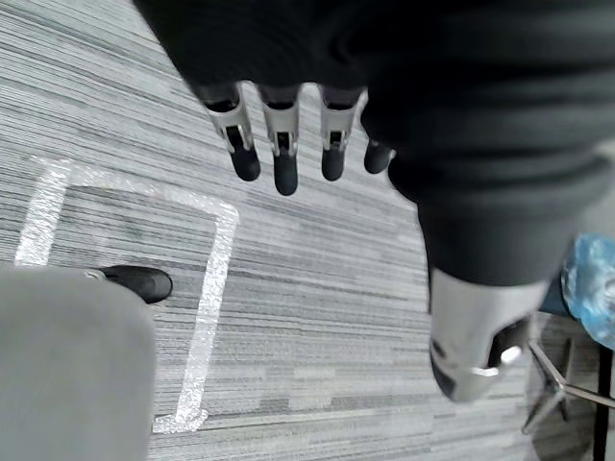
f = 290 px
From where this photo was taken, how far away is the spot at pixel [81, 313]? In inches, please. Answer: Approximately 6.3 in.
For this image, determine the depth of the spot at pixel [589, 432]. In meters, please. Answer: Approximately 1.320 m.
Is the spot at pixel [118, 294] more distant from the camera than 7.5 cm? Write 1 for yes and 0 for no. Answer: 1
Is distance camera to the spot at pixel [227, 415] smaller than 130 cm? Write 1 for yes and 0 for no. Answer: 1
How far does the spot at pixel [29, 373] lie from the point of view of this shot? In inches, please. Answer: Approximately 5.4 in.
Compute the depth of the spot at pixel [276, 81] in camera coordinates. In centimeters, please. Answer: Approximately 7.8 cm.
